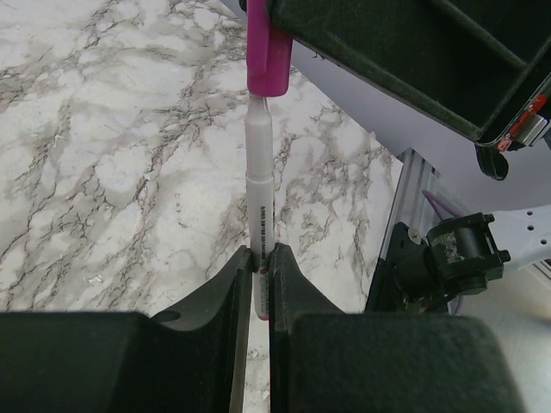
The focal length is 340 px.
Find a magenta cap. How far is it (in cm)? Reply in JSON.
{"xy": [269, 45], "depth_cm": 7.7}
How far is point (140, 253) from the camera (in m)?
0.323
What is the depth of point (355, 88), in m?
0.639
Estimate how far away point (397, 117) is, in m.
0.651
